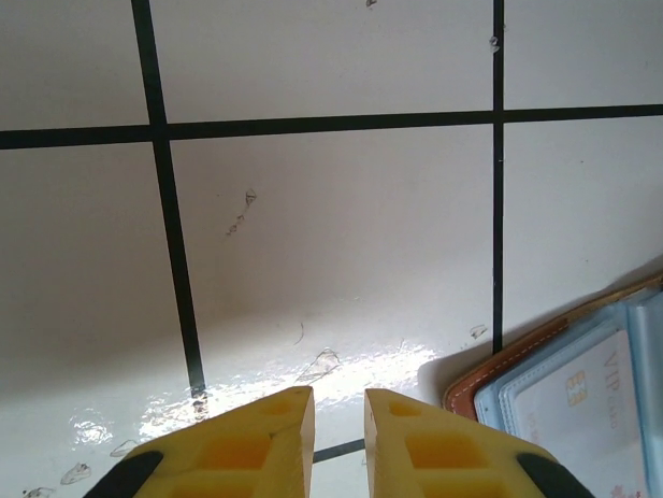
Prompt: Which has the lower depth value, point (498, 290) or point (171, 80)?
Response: point (171, 80)

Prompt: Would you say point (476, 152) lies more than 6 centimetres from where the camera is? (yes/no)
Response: yes

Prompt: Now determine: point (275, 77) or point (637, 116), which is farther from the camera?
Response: point (637, 116)

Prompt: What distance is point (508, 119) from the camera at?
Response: 13.4 centimetres

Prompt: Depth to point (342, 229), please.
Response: 12.3 centimetres

